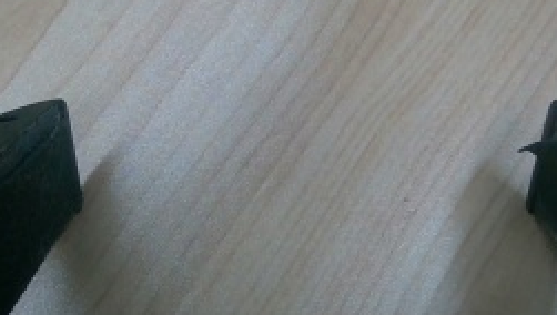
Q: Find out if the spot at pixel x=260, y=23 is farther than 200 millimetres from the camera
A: no
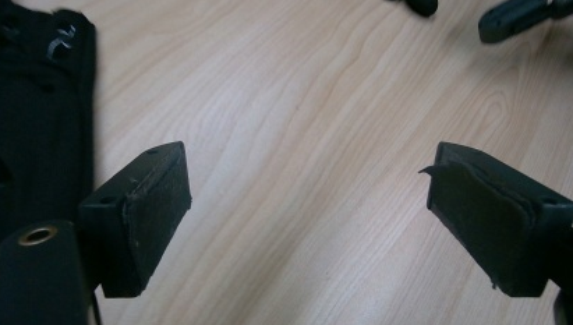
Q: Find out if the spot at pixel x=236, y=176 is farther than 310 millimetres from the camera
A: no
